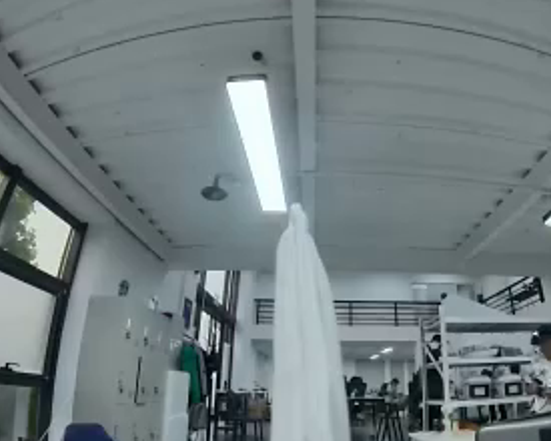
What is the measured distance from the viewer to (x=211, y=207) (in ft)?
10.193

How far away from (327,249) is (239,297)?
1784 mm

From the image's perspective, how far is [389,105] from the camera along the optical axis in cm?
192.5

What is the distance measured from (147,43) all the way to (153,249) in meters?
2.364

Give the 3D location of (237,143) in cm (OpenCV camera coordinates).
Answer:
(-28.5, -58.0, 234.4)

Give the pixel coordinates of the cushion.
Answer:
(303, 433)

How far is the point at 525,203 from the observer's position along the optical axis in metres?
2.245

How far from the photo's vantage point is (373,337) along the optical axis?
3.984 meters

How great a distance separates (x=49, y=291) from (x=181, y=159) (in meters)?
1.560

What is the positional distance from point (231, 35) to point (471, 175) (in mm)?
2091

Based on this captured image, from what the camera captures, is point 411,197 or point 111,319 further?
point 411,197

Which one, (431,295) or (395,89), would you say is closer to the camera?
(395,89)

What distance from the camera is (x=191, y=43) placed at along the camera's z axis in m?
1.666

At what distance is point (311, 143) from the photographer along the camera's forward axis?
2.039 m

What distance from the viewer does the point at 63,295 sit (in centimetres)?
240.1

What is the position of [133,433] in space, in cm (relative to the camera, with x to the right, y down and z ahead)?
(-127.5, 171.3, 205.5)

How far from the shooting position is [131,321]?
2.365 metres

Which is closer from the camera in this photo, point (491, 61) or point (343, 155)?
point (491, 61)
